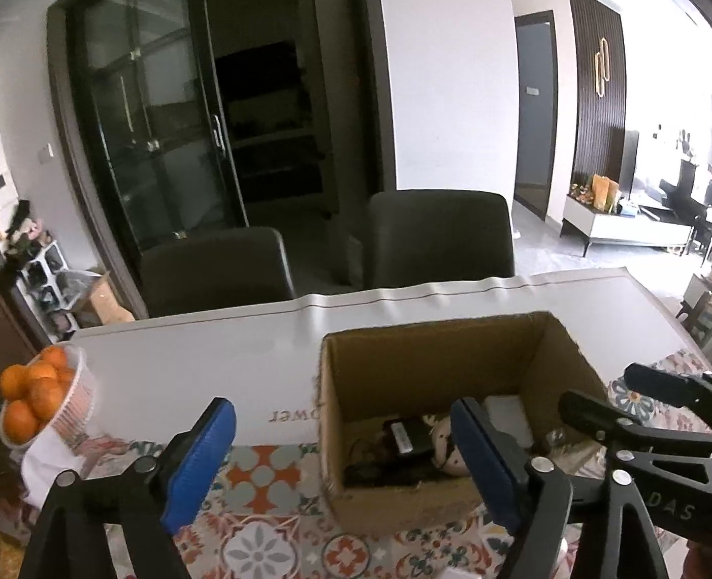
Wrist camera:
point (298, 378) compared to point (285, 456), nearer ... Point (285, 456).
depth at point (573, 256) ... 205.5 cm.
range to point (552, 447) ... 22.5 cm.
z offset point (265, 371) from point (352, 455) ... 14.6 cm.
